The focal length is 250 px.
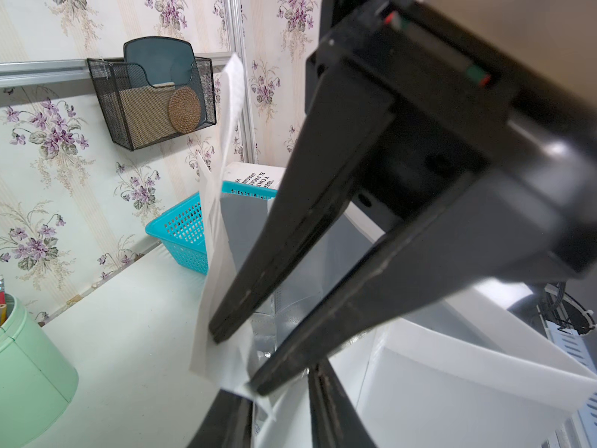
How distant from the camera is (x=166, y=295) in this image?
49.6cm

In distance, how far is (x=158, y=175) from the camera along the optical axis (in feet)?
2.14

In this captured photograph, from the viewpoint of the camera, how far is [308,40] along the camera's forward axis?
28.44 inches

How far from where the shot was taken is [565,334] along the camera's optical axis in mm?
417

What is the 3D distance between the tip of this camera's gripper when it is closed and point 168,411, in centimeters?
34.9

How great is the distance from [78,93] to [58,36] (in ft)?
0.28

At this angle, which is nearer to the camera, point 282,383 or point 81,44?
point 282,383

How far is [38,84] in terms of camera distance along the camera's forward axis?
376 mm

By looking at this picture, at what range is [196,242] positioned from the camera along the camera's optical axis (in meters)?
0.62

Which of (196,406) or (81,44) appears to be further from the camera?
(81,44)

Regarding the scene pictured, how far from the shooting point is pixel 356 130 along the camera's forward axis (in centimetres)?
6.1

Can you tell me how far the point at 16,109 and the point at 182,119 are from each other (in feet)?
0.92

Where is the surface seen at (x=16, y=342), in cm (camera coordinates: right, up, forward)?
(-32.5, -12.8, 26.9)

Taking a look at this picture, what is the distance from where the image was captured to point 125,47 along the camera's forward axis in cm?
44.6

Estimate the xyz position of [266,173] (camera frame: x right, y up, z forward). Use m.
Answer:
(-0.105, 0.151, 0.786)

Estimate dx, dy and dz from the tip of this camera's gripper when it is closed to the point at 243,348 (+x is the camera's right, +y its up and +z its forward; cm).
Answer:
(-1.3, 0.9, -0.9)

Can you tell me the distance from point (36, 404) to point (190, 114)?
0.56 m

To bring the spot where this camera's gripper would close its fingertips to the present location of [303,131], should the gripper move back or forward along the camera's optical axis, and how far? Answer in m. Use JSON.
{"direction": "back", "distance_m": 0.031}

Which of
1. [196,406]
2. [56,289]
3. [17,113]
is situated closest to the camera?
[196,406]

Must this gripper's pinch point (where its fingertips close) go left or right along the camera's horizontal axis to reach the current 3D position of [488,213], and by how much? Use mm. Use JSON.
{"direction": "right", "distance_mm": 45}

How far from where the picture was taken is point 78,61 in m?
0.42

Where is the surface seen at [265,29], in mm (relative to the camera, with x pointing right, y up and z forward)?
(-104, 555, 753)

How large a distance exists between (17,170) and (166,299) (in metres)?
0.33

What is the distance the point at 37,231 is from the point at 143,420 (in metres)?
0.39

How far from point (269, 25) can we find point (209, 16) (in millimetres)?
174

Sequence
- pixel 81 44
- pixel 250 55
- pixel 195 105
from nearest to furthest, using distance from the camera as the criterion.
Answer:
1. pixel 81 44
2. pixel 195 105
3. pixel 250 55

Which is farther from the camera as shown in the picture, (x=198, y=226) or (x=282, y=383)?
(x=198, y=226)
